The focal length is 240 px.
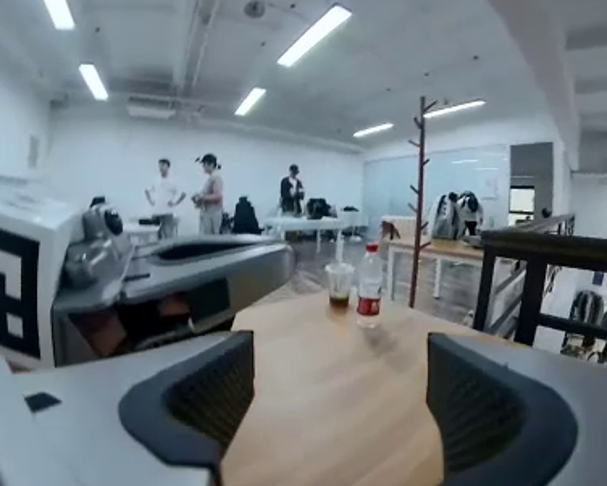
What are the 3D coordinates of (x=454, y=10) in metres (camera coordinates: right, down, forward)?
(1.880, -2.980, 1.969)

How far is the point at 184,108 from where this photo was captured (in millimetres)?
4793

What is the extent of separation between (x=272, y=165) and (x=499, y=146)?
5319mm

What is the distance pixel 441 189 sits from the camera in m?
5.015

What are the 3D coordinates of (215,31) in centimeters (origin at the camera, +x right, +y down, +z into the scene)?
(-143.7, -314.9, 287.9)

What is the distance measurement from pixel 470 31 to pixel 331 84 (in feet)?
9.778

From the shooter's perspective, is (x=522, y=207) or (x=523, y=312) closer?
(x=523, y=312)

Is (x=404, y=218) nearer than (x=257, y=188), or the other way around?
(x=404, y=218)

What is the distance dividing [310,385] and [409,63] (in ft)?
16.315

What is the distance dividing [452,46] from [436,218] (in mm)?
3168

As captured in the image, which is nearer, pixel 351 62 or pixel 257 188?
pixel 351 62

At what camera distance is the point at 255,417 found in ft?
1.175

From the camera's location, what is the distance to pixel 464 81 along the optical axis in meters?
3.660

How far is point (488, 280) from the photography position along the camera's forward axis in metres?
0.621

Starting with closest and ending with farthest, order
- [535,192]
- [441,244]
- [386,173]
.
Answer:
[441,244] → [535,192] → [386,173]

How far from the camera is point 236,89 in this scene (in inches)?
196.81

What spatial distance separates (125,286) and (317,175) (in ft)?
22.151

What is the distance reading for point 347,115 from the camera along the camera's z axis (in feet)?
20.531

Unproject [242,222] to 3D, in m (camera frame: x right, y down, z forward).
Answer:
(-1.223, -0.411, 4.897)

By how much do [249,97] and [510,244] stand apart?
14.034 feet

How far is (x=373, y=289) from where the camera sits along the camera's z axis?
1.992ft

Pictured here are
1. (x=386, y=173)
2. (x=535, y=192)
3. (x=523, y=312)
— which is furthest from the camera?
(x=386, y=173)

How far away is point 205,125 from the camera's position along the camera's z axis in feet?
17.309
